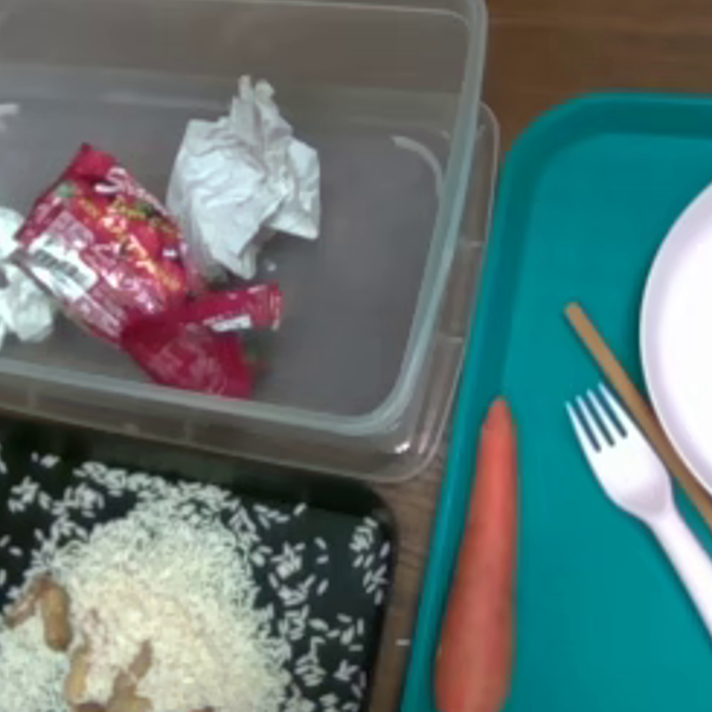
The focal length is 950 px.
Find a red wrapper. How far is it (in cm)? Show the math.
Location: (100, 251)
Edge pixels: (42, 198), (251, 364)
Size in the image = √((251 − 42)² + (364 − 198)²) = 267 px
Actual size ≈ 12.1 cm
Depth = focal length × actual size ÷ size in the image = 950 × 12.1 ÷ 267 = 43.1 cm
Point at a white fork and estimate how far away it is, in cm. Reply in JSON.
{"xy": [623, 463], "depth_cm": 38.3}
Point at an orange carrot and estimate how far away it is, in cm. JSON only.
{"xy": [483, 594], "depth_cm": 36.9}
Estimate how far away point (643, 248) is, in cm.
41.4
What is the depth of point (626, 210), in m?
0.421
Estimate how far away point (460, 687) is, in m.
0.358
